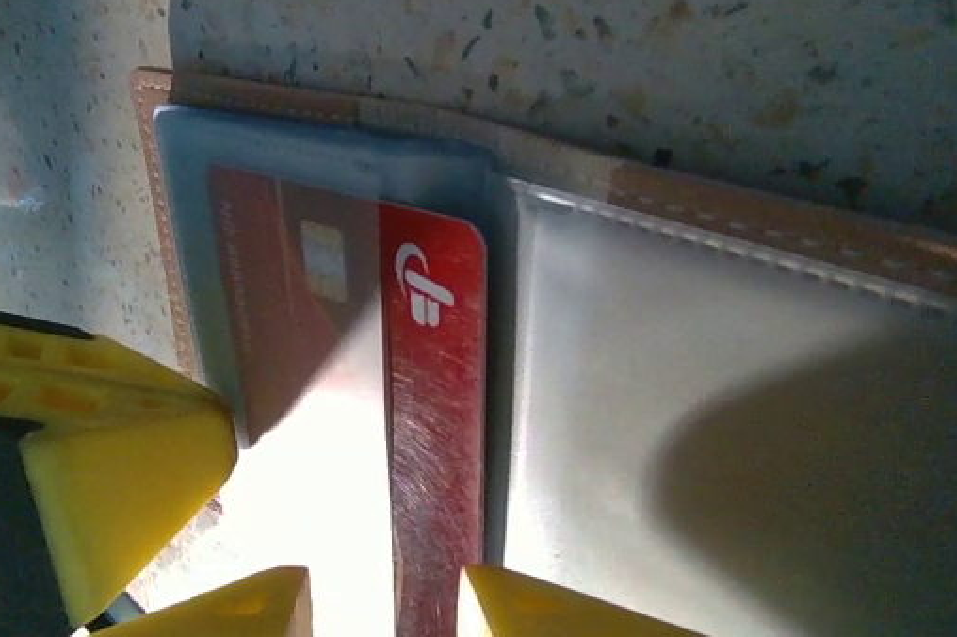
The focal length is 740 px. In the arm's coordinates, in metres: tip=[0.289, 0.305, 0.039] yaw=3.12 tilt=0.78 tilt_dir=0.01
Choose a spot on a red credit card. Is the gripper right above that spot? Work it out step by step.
Red credit card: at (315, 259)
Where the gripper would land: (498, 510)
Error right in the image ≈ -0.034 m
Error up in the image ≈ 0.031 m
Image right, in the arm's axes = (cos(yaw), sin(yaw)) = (cos(3.12), sin(3.12)) = (-1.000, 0.022)
Image up, in the arm's axes = (-sin(yaw), cos(yaw)) = (-0.022, -1.000)
Move = error right × image right + error up × image up = -0.034 × (-1.000, 0.022) + 0.031 × (-0.022, -1.000) = (0.033, -0.032) m
Target = tip + move = (0.289, 0.305) + (0.033, -0.032) = (0.322, 0.273) m
Length of the move = √(0.033² + (-0.032)²) = 0.046 m
Lined up (within 0.02 m)? 0.046 ≥ 0.02, so no
